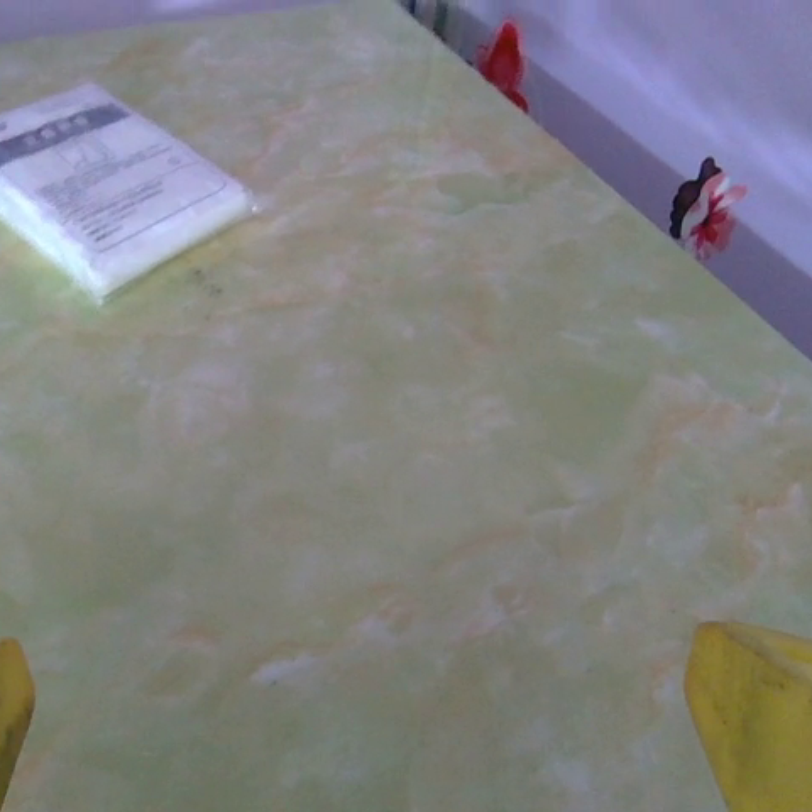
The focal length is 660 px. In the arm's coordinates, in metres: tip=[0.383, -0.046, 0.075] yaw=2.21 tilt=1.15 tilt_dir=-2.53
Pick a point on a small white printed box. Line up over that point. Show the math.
Small white printed box: pixel (95, 183)
Going straight down, the gripper lands at: (345, 773)
Error right in the picture: about -0.089 m
Error up in the picture: about 0.183 m
Picture right, in the arm's axes = (cos(yaw), sin(yaw)) = (cos(2.21), sin(2.21)) = (-0.597, 0.803)
Picture up, in the arm's axes = (-sin(yaw), cos(yaw)) = (-0.803, -0.597)
Move = error right * picture right + error up * picture up = -0.089 * (-0.597, 0.803) + 0.183 * (-0.803, -0.597) = (-0.094, -0.181) m
Target = tip + move = (0.383, -0.046) + (-0.094, -0.181) = (0.289, -0.227) m
Distance to move = sqrt((-0.094)^2 + (-0.181)^2) = 0.204 m
Lined up to begin with (within 0.02 m)? 0.204 >= 0.02, so no
